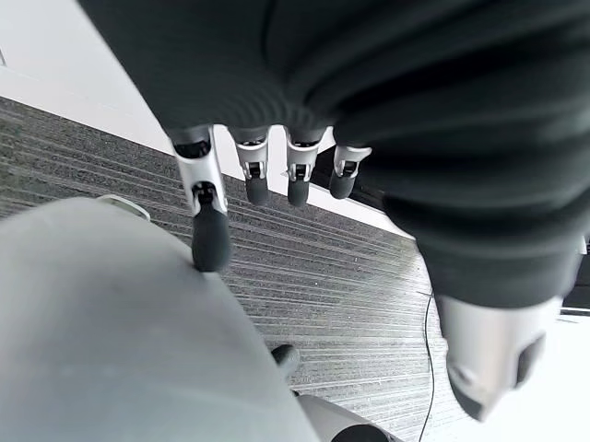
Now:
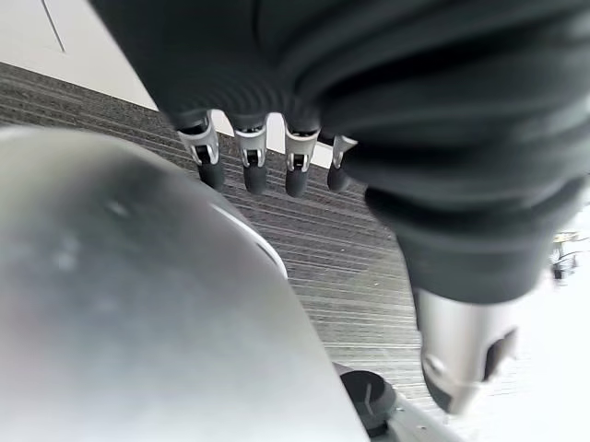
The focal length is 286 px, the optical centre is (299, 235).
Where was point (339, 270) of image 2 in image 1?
[313, 305]
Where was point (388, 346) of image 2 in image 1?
[362, 381]
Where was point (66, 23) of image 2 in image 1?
[13, 34]
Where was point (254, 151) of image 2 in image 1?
moved
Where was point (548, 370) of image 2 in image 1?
hidden
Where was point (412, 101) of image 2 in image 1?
on the gripper
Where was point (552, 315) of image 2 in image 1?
hidden
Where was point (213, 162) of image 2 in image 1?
moved
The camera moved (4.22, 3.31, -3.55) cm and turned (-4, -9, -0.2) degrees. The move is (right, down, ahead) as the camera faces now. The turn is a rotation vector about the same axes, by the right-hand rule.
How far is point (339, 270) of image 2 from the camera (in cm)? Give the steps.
Match in image 1: (313, 305)
Lens distortion: small
With the camera's turn undone = (313, 305) rotated by (4, 9, 0.2) degrees = (358, 285)
Parallax in x = 358 - 339 = 19 px
Pixels from centre = 358 - 299 = 59 px
Depth = (focal length × move right - pixels from centre × move ahead) / parallax = (286 × 4.22 - 59 × (-3.55)) / 19 = (1206.92 - (-209.45)) / 19 = 1416.37 / 19 = 74.5 cm
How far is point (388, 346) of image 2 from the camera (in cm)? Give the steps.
Match in image 1: (362, 381)
Lens distortion: small
With the camera's turn undone = (362, 381) rotated by (4, 9, 0.2) degrees = (408, 363)
Parallax in x = 408 - 388 = 20 px
Pixels from centre = 408 - 299 = 109 px
Depth = (focal length × move right - pixels from centre × move ahead) / parallax = (286 × 4.22 - 109 × (-3.55)) / 20 = (1206.92 - (-386.95)) / 20 = 1593.87 / 20 = 79.7 cm
